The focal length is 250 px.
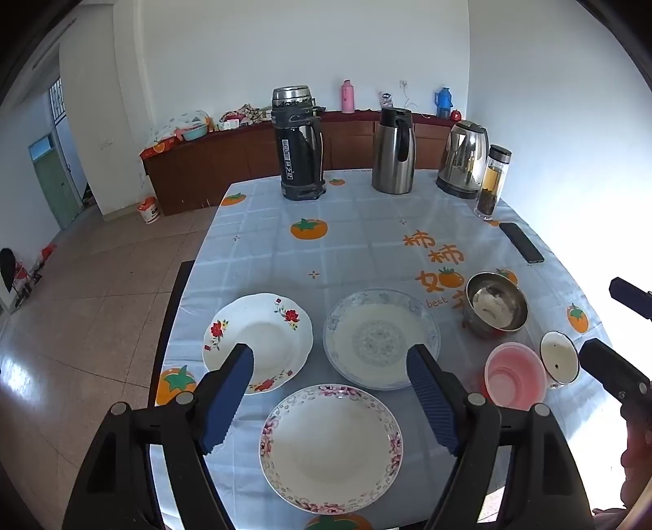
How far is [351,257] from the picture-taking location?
525 mm

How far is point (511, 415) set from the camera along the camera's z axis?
0.206ft

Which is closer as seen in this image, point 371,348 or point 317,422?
point 317,422

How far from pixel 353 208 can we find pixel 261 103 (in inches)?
92.44

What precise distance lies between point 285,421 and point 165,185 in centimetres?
289.8

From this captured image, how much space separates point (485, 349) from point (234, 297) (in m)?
0.470

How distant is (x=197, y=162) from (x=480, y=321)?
2.688 metres

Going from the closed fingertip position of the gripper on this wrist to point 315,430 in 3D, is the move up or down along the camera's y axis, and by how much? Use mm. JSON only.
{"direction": "down", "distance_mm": 164}

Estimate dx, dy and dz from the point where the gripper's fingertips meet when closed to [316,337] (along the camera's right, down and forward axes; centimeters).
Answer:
(-1.9, 5.7, 26.5)

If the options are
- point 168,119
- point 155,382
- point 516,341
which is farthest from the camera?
point 168,119

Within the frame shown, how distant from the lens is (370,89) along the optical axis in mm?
2031

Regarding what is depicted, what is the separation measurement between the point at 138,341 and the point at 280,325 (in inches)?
63.00

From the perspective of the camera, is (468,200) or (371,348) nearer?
(371,348)

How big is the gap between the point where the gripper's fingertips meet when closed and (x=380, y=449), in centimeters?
23.2

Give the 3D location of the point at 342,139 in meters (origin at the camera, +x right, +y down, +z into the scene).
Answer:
(0.133, -1.337, 2.096)

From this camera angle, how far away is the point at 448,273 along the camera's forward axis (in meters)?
0.477

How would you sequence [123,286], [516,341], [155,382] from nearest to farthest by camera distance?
[516,341], [155,382], [123,286]

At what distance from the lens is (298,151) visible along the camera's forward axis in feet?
1.974

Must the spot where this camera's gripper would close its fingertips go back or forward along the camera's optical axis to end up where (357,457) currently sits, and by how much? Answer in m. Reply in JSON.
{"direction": "forward", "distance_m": 0.131}

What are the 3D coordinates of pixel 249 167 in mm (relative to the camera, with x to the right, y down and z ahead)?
(-795, -1133, 2231)

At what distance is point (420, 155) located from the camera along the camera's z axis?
7.369 feet

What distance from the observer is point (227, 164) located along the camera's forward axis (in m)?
2.174

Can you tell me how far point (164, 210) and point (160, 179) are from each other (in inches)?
17.27

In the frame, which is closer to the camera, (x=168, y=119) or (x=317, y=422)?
(x=317, y=422)

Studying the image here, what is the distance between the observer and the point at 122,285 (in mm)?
1726

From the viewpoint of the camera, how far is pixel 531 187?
145.4 cm

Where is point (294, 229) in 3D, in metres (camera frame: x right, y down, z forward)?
(-0.086, -0.128, 0.608)
